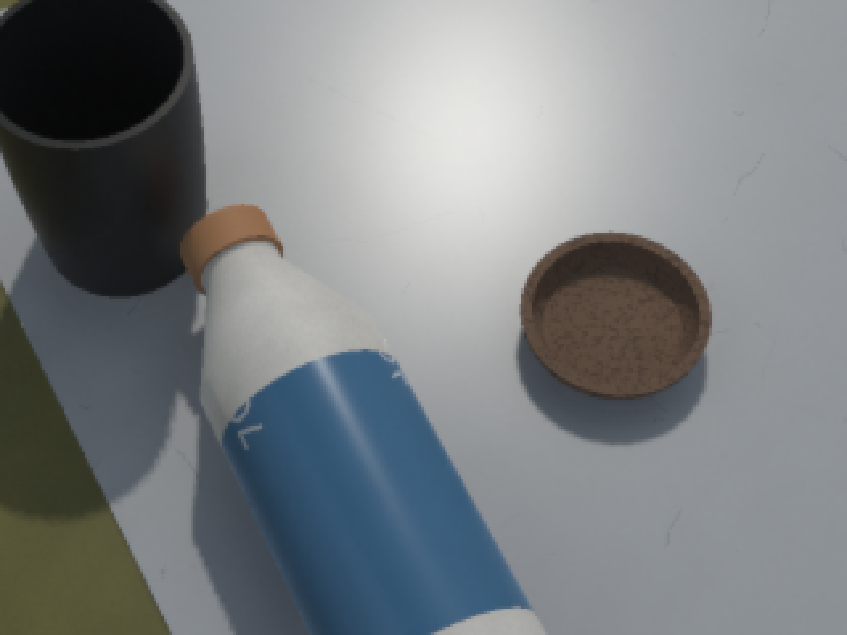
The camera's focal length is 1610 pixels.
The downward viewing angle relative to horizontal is 59°.
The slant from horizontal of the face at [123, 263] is 86°.
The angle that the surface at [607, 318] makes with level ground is 0°.
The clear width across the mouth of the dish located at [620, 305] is 0.053m.
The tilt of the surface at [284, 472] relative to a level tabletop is 41°.
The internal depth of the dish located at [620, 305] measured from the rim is 0.010m.
